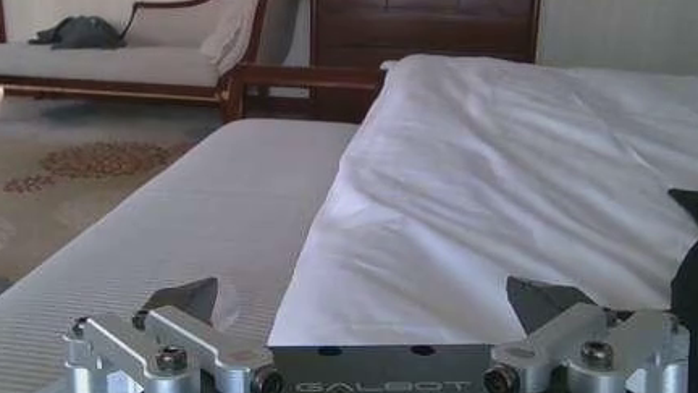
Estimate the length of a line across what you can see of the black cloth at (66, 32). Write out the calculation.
Actual span ≈ 46.4 cm
Endpoints: (37, 33), (116, 31)
Span in the image = √((116 − 37)² + (33 − 31)²) = 79 px
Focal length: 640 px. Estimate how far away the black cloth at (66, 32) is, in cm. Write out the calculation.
Distance from the camera = focal length × actual span ÷ span in the image = 640 × 46.4 ÷ 79 = 375.9 cm
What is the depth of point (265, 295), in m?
0.838
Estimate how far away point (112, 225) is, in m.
1.073
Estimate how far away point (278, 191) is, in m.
1.222
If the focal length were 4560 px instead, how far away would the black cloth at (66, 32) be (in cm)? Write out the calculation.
Distance from the camera = focal length × actual span ÷ span in the image = 4560 × 46.4 ÷ 79 = 2678.3 cm
